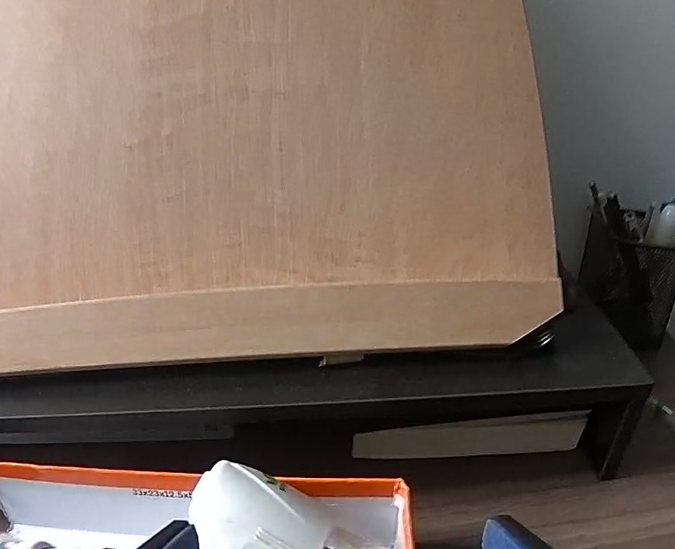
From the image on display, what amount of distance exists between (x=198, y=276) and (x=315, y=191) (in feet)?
0.248

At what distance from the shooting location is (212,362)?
0.285 m

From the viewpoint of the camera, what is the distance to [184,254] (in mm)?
300

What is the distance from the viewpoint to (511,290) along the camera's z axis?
0.294 m

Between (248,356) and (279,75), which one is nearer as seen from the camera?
(248,356)

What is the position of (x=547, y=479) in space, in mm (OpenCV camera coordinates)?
(127, 118, 316)

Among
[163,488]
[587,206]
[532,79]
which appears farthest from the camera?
[587,206]

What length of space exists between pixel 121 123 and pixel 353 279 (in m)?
0.158

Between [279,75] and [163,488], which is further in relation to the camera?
[279,75]

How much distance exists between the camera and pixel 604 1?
0.393 m

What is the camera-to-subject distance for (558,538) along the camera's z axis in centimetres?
27.8

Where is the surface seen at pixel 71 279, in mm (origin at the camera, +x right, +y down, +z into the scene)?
(-145, -2, 295)

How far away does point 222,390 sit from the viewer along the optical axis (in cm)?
27.4

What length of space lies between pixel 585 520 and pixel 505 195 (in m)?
0.190

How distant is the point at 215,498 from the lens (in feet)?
0.729

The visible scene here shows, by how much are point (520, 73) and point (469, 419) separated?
208mm

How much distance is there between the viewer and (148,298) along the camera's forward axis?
0.281 meters

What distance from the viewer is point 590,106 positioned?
17.09 inches

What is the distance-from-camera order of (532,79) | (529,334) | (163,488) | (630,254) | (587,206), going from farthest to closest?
(587,206)
(630,254)
(532,79)
(529,334)
(163,488)

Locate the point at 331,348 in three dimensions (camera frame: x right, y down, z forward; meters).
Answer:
(-0.003, 0.036, 0.285)

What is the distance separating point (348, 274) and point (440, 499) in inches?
5.33

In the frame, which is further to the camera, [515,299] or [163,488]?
[515,299]

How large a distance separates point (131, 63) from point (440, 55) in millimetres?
177
